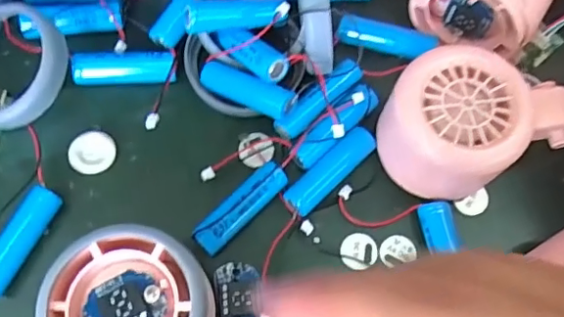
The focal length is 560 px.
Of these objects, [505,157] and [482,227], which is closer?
[505,157]

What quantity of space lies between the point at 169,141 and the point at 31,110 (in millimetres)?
63

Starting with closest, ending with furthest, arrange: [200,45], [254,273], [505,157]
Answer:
[505,157] → [254,273] → [200,45]

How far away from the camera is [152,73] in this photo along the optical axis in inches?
10.68

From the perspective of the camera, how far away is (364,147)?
0.863 ft

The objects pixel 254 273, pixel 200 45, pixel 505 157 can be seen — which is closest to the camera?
pixel 505 157

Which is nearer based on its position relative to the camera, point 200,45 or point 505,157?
point 505,157

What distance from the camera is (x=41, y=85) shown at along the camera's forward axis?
0.254m

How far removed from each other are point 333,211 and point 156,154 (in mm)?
89

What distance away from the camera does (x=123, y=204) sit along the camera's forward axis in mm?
264

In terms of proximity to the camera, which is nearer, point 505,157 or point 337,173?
point 505,157

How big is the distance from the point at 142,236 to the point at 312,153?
92 millimetres

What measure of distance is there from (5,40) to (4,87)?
29mm

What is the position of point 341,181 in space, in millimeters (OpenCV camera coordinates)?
(28, 11, 262)

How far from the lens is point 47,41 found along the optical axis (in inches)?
10.05

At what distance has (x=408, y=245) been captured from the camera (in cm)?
25.8

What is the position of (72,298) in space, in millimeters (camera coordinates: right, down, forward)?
(-74, 50, 198)

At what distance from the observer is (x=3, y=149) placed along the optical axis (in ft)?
0.876

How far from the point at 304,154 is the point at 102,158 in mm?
95

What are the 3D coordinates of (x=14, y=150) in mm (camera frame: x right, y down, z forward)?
(-128, -4, 268)

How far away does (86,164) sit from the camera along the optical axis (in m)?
0.263

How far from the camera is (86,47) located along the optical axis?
273 mm
